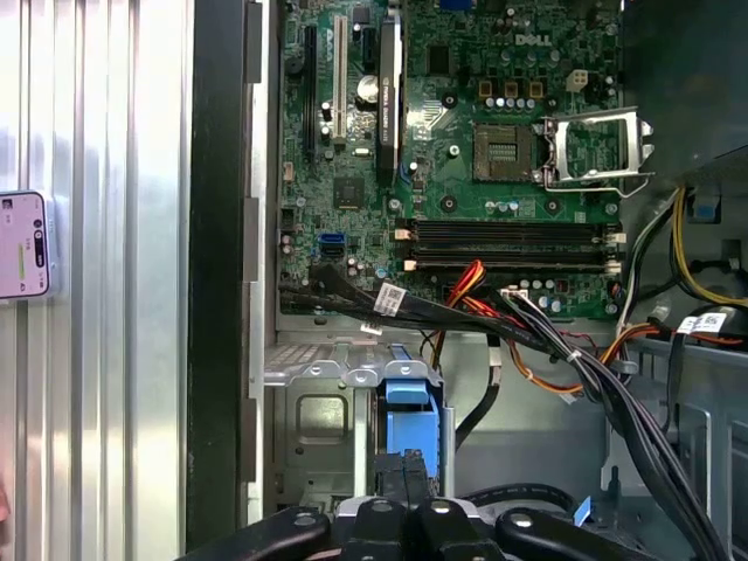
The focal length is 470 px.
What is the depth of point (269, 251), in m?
0.297
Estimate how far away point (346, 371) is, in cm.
19.0
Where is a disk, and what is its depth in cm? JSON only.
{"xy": [408, 424], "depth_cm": 18.8}
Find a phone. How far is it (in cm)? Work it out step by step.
Location: (23, 246)
Endpoints: (25, 191), (25, 298)
Apparent size = 298 − 191 = 107 px
Real size ≈ 7.7 cm
Distance = focal length × real size ÷ apparent size = 470 × 7.7 ÷ 107 = 33.8 cm
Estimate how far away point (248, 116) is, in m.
0.175
